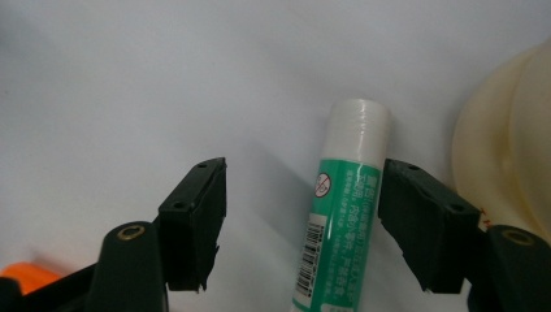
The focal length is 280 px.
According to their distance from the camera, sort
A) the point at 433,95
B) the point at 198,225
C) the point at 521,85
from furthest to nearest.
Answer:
the point at 433,95, the point at 521,85, the point at 198,225

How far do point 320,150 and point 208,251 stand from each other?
0.249 ft

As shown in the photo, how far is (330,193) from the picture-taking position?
107 mm

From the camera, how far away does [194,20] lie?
15.2 centimetres

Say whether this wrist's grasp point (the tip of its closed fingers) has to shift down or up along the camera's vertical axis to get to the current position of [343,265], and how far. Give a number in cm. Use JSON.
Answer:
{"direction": "down", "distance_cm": 3.2}

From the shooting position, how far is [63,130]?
14.5cm

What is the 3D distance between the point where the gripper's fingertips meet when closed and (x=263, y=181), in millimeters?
26

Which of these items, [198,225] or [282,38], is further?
[282,38]

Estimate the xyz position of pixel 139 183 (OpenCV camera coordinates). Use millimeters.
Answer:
(-66, 14, 137)

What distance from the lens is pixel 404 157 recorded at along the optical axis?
13.0 centimetres

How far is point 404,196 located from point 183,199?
6.1 cm

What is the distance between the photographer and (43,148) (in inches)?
5.66

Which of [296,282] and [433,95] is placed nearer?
[296,282]

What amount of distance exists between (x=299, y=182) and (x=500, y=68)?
0.323 feet

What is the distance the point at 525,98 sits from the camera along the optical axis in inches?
3.45

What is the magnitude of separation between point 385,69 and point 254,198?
90 mm

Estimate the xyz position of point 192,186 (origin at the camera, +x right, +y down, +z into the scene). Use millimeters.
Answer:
(-22, 8, 76)

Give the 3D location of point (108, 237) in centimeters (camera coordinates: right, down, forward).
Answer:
(-3.7, 1.8, 6.3)

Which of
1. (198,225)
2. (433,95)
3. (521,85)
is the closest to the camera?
(198,225)

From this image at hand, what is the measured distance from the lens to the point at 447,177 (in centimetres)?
12.7

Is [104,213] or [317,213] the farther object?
[104,213]

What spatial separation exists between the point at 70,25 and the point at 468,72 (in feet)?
0.694

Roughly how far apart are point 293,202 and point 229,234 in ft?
0.107

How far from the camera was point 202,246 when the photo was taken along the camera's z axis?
71 mm

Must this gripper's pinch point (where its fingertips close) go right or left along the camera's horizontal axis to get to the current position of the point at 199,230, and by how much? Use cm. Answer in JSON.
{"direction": "left", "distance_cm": 2.7}

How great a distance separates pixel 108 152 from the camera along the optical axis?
14.1cm

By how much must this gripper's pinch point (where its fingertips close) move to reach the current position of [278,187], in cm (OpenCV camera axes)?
(-0.7, 0.8, 1.9)
